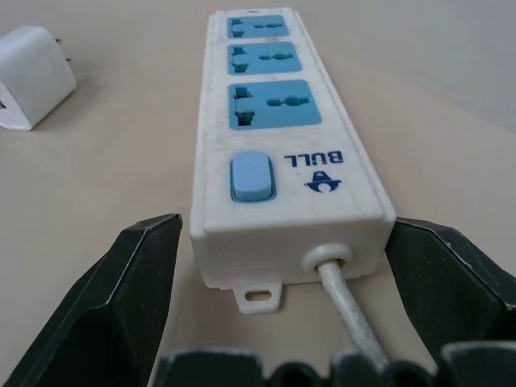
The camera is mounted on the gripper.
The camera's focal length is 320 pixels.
Holding which one near the lens would still let the robot see more of the scene, the strip or the blue rocker switch? the blue rocker switch
If the strip were used as a stand-in for the size of the blue rocker switch, would that overestimate or underestimate the size of the blue rocker switch? overestimate
